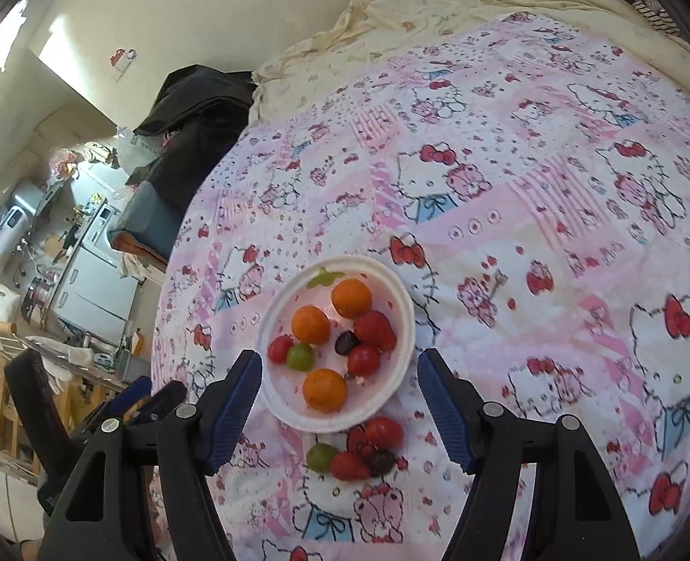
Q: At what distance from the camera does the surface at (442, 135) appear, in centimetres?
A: about 35.1 centimetres
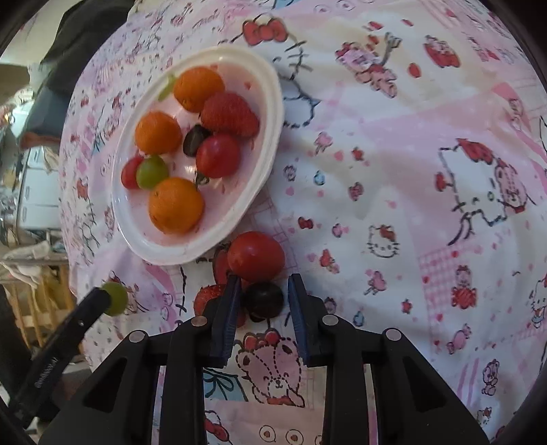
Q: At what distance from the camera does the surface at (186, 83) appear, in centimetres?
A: about 13.1 centimetres
